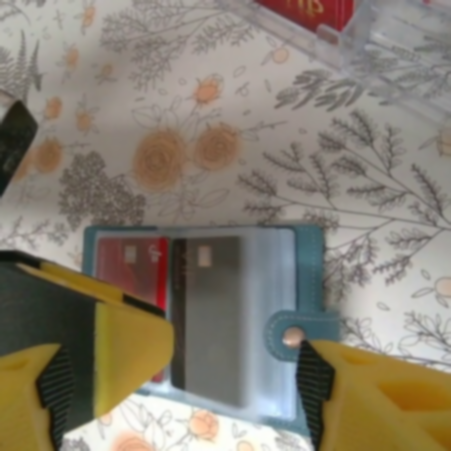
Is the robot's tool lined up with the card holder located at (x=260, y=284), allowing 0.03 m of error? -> No.
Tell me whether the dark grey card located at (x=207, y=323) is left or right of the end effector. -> right
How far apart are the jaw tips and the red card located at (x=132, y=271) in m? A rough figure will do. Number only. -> 0.16
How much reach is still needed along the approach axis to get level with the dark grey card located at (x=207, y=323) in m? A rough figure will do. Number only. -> 0.10
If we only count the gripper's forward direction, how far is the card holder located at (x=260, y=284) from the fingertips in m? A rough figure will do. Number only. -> 0.10
